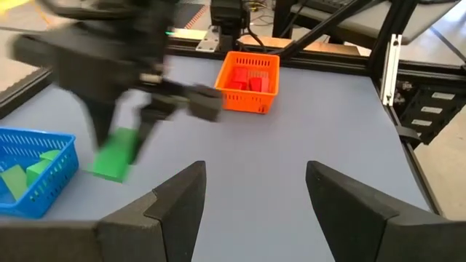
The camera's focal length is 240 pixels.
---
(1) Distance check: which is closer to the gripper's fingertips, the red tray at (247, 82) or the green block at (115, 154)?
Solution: The green block
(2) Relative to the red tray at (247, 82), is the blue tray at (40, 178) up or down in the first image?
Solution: Down
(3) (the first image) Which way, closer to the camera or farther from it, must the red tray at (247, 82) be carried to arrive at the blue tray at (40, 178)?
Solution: Closer
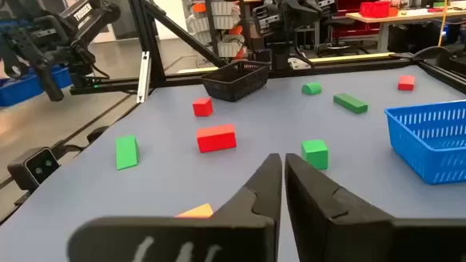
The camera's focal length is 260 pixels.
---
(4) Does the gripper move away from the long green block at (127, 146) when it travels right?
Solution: Yes
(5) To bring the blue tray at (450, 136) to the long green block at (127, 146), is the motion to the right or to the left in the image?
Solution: Left
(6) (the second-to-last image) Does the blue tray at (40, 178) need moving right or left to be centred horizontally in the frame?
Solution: Right
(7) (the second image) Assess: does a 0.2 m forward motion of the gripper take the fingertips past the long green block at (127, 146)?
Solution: No
